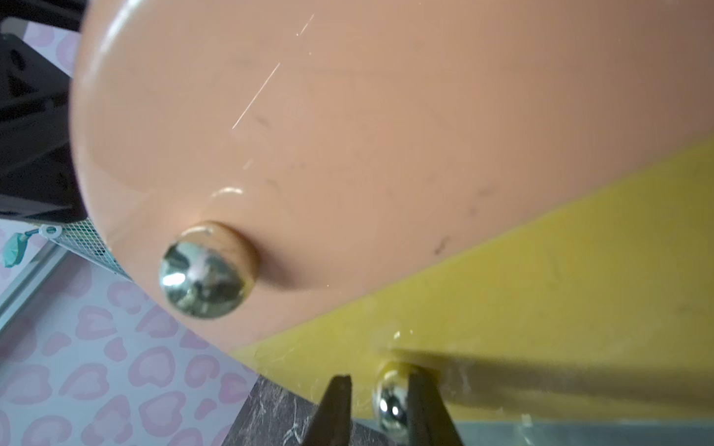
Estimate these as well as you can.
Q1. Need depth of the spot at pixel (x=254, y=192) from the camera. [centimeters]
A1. 6.4 centimetres

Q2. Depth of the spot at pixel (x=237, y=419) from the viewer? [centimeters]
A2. 62.5 centimetres

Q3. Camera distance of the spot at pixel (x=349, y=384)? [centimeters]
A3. 9.2 centimetres

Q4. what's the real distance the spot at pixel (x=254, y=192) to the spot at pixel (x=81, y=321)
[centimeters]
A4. 71.5 centimetres

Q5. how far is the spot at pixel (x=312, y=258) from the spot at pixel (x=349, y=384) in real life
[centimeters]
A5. 3.9 centimetres

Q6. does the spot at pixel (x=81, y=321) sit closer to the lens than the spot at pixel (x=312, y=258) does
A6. no

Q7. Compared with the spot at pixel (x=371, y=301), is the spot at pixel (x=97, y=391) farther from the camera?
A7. yes

